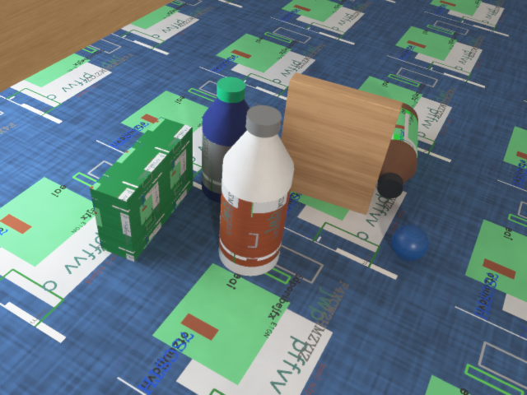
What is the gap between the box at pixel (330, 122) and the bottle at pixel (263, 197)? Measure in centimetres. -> approx. 8.1 cm
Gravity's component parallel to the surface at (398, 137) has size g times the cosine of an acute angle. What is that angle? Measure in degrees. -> approx. 88°
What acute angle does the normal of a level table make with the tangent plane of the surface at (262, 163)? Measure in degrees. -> approx. 30°
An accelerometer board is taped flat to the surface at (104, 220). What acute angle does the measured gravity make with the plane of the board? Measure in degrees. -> approx. 0°
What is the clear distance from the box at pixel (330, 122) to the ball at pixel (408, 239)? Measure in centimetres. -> approx. 4.9 cm
